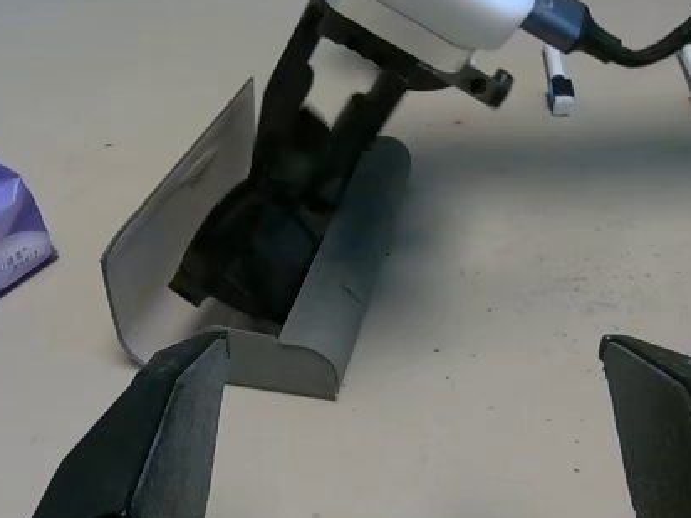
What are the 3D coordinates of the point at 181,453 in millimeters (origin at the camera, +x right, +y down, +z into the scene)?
(-23, 28, 92)

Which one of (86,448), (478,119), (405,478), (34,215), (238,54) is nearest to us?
(86,448)

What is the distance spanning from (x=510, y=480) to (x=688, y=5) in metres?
0.490

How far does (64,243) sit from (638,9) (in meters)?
0.474

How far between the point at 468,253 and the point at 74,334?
0.172 m

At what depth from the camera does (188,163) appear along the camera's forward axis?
0.899 ft

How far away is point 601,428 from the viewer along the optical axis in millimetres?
214

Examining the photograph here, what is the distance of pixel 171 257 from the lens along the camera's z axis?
267 mm

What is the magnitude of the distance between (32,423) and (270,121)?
0.459ft

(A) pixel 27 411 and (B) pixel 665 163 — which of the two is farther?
(B) pixel 665 163

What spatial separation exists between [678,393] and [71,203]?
0.329 m

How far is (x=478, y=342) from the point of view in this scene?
250mm

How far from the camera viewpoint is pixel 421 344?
252 millimetres

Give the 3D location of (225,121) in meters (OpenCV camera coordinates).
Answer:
(-0.054, -0.062, 0.303)

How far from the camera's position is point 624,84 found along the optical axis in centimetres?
42.6

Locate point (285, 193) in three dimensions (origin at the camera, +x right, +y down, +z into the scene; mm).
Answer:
(-22, -25, 253)

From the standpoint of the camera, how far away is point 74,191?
1.191 ft

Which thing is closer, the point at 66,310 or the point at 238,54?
the point at 66,310

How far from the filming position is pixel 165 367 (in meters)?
0.099

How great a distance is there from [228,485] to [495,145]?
24.7cm

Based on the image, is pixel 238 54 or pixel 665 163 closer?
pixel 665 163

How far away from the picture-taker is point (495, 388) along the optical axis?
23.2cm

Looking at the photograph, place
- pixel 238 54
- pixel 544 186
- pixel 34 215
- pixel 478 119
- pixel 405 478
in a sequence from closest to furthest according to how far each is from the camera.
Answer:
pixel 405 478 < pixel 34 215 < pixel 544 186 < pixel 478 119 < pixel 238 54
